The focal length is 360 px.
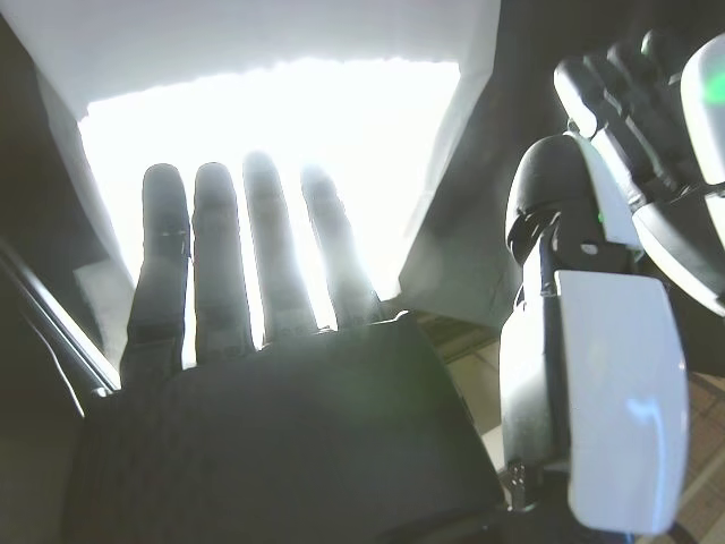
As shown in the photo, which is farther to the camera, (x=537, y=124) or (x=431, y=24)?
(x=537, y=124)

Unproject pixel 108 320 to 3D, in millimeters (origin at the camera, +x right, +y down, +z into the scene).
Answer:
(-493, 56, 675)

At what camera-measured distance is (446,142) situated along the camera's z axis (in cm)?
64.3

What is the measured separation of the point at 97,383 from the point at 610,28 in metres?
0.934

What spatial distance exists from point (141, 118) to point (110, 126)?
1.24 inches

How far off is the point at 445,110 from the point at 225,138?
1.155ft

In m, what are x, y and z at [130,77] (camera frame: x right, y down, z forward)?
(-0.229, -0.209, 0.338)

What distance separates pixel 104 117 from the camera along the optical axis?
0.351m

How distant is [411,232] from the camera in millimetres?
835

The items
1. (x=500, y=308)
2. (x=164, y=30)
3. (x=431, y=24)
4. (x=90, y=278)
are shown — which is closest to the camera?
(x=164, y=30)

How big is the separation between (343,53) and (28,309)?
472 millimetres

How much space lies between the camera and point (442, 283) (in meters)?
0.964

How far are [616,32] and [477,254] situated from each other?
0.489m

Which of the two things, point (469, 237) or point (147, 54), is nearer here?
point (147, 54)

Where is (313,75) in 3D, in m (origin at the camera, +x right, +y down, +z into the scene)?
(-0.061, -0.256, 0.421)

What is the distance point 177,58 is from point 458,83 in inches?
15.71

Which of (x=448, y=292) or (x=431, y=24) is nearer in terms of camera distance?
(x=431, y=24)

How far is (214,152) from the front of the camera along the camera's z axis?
429 mm

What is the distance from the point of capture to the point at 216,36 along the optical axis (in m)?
0.348

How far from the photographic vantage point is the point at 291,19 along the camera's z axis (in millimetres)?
370

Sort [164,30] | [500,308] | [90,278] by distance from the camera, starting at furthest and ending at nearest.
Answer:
[500,308]
[90,278]
[164,30]

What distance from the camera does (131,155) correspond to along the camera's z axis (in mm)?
390

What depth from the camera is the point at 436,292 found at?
988 millimetres
